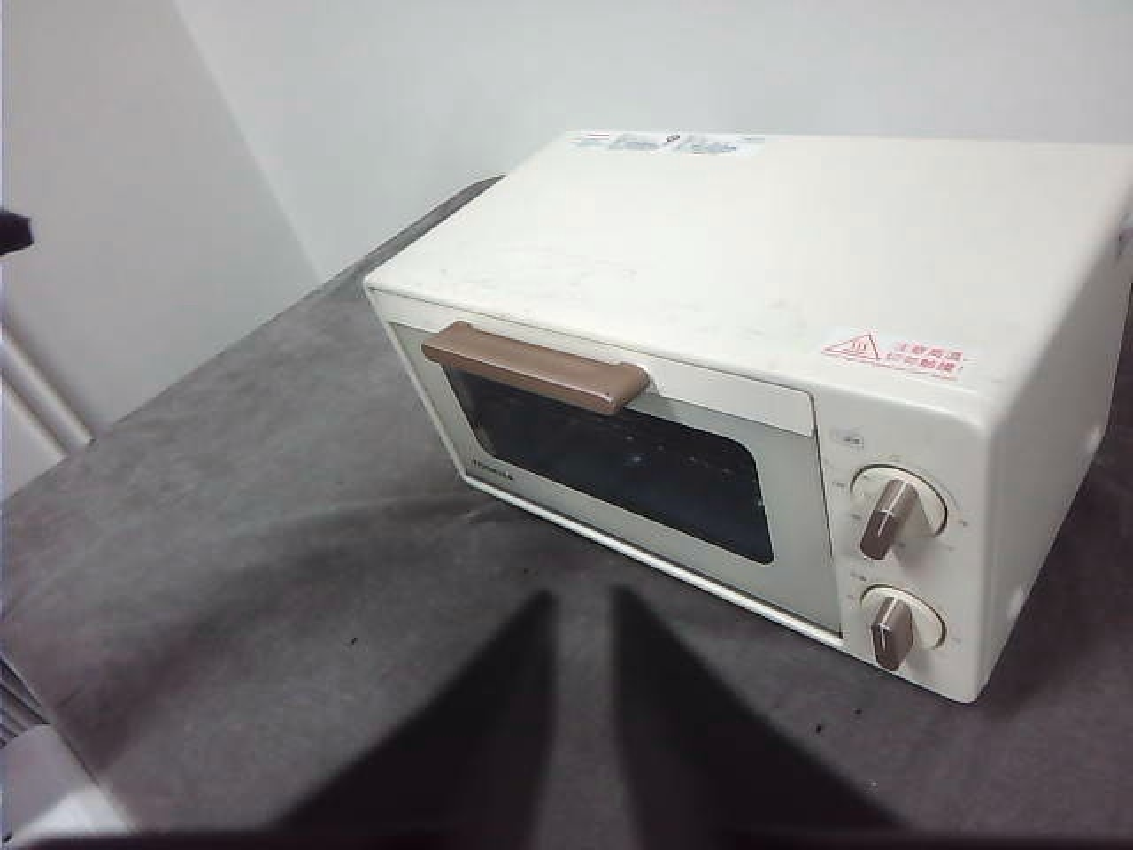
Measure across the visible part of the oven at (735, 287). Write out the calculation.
True size ≈ 38.0 cm
Endpoints: (500, 182), (1096, 449)
Apparent size = sqrt((1096 - 500)^2 + (449 - 182)^2) = 653 px
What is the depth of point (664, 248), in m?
0.407
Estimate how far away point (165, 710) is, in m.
0.526
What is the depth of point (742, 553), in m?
0.417
